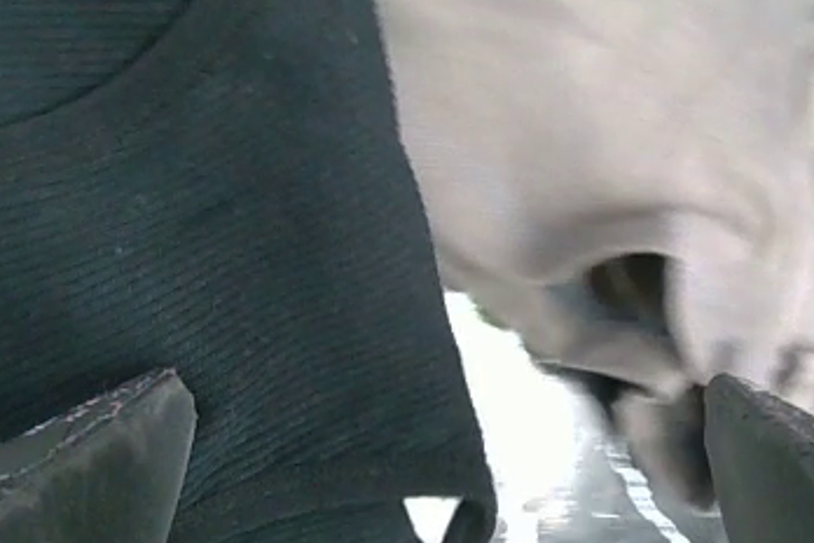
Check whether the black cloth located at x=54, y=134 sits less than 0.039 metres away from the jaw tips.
No.
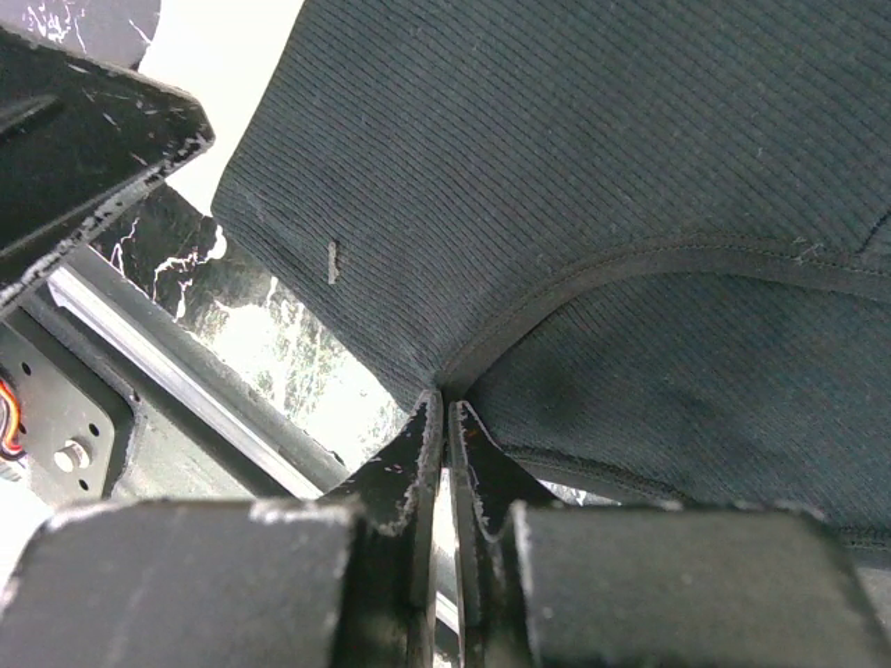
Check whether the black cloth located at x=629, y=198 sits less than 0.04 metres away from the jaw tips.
No.
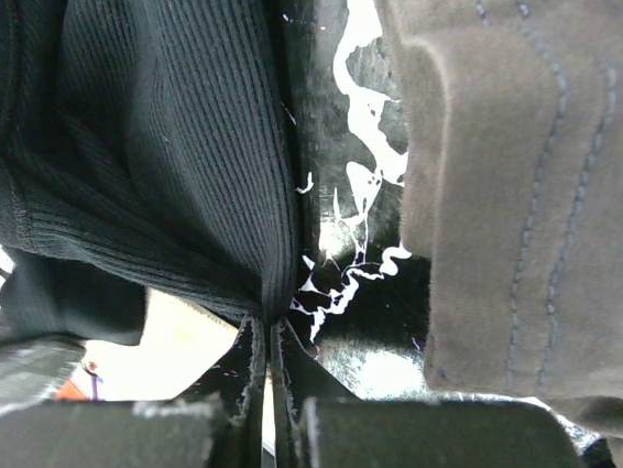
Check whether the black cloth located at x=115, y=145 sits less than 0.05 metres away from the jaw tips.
No.
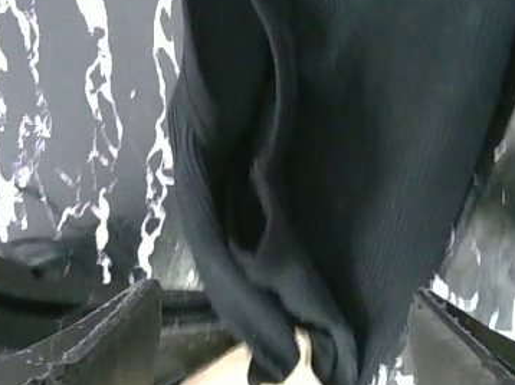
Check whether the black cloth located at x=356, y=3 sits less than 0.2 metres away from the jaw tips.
Yes.
